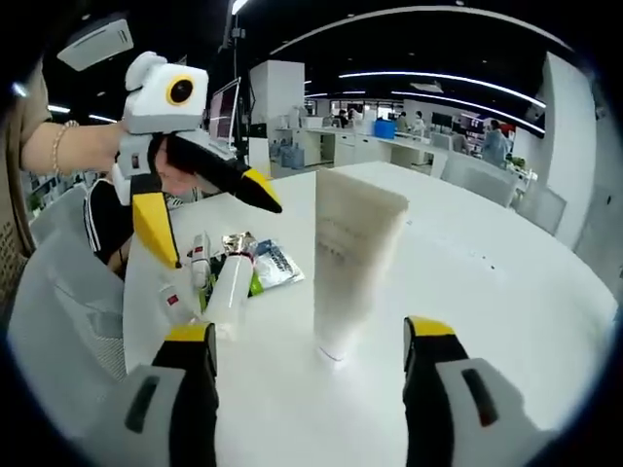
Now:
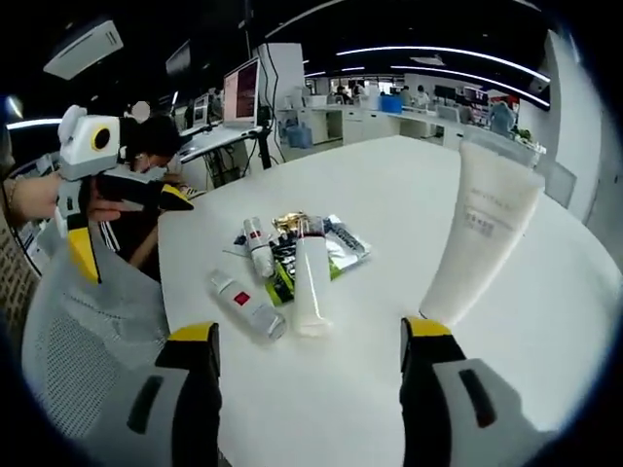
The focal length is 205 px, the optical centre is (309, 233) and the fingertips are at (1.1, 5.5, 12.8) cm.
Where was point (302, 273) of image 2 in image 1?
[218, 286]
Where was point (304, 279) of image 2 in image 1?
[218, 292]
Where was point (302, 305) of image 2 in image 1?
[210, 312]
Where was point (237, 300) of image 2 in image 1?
[169, 300]
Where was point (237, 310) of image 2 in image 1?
[168, 309]
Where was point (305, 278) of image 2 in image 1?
[219, 291]
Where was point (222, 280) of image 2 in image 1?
[163, 284]
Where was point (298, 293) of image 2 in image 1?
[210, 303]
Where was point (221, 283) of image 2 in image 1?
[162, 286]
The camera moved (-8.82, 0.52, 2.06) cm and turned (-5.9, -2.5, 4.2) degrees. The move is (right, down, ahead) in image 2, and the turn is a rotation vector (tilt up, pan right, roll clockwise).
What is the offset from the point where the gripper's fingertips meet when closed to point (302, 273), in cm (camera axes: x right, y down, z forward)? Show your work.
In image 1: (218, 286)
Lens distortion: too large to triangulate
Depth by eye ≈ 21.6 cm
Right of the camera ≈ -0.8 cm
Down from the camera ≈ 4.4 cm
Offset = (right, down, depth) - fingertips = (-0.8, 4.4, 21.6) - (1.1, 5.5, 12.8) = (-1.9, -1.1, 8.8) cm
Would closing now pinch that exact spot? no
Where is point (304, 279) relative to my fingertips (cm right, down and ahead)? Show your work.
In image 1: (218, 292)
Lens distortion: too large to triangulate
Depth by eye ≈ 21.0 cm
Right of the camera ≈ -0.6 cm
Down from the camera ≈ 4.9 cm
Offset = (right, down, depth) - fingertips = (-0.6, 4.9, 21.0) - (1.1, 5.5, 12.8) = (-1.7, -0.6, 8.2) cm
Would closing now pinch that exact spot? no
